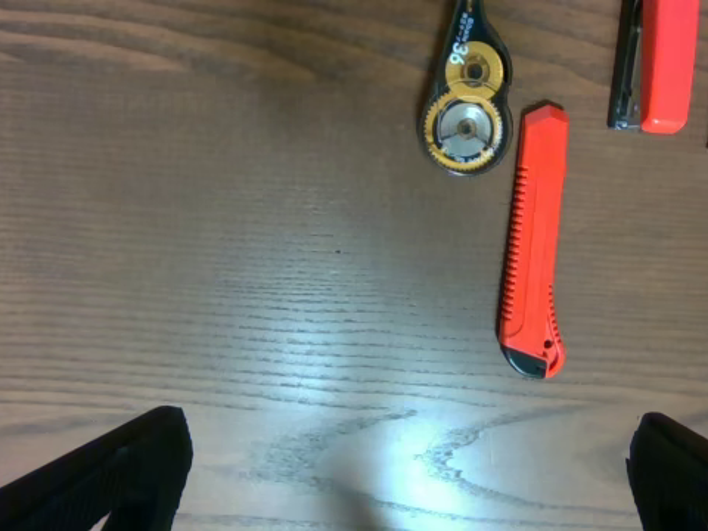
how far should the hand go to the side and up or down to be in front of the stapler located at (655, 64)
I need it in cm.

Right 11.4 centimetres, up 6.0 centimetres.

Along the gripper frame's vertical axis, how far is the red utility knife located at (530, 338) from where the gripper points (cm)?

Down 8.0 centimetres.

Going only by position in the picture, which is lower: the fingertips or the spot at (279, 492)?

The spot at (279, 492).

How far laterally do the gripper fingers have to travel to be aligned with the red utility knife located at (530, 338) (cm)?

Right 6.8 centimetres.

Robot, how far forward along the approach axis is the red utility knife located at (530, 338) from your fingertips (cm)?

15.0 centimetres.

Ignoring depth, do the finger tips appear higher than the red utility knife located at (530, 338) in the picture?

No.

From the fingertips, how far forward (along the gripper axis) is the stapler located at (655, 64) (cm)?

16.5 centimetres.

